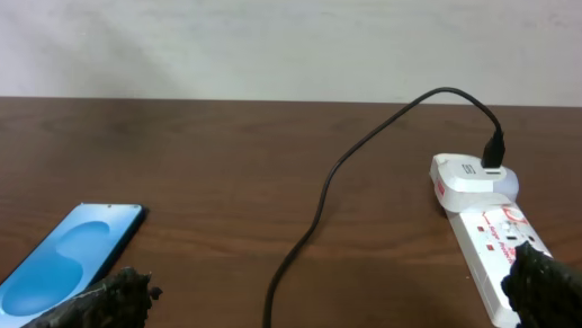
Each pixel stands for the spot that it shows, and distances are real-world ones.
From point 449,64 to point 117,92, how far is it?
0.557 metres

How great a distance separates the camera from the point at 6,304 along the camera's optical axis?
0.289 meters

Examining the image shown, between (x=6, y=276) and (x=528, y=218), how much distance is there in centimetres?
48.2

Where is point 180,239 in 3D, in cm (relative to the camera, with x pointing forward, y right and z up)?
(35.1, -10.3, -7.1)

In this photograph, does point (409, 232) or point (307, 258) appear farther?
point (409, 232)

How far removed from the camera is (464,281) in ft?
0.964

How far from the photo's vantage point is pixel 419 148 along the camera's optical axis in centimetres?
47.9

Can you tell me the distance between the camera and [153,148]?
1.645 ft

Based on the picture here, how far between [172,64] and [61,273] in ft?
1.280

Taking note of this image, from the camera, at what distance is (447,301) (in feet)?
0.912

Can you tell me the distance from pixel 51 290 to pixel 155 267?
0.077 m

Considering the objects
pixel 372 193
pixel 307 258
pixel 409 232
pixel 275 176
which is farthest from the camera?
pixel 275 176

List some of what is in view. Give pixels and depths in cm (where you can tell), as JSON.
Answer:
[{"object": "socket", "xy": [488, 245], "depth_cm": 29.1}, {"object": "phone", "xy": [54, 268], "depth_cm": 31.6}, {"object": "black cable", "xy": [321, 200]}, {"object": "white adapter", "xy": [465, 176], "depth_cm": 33.2}]

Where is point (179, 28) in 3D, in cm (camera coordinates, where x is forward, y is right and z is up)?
(57.7, -17.3, 21.1)

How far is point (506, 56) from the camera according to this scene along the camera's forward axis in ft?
1.778

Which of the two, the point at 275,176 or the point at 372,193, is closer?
the point at 372,193

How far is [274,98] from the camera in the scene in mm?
622

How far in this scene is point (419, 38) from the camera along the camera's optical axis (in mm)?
543
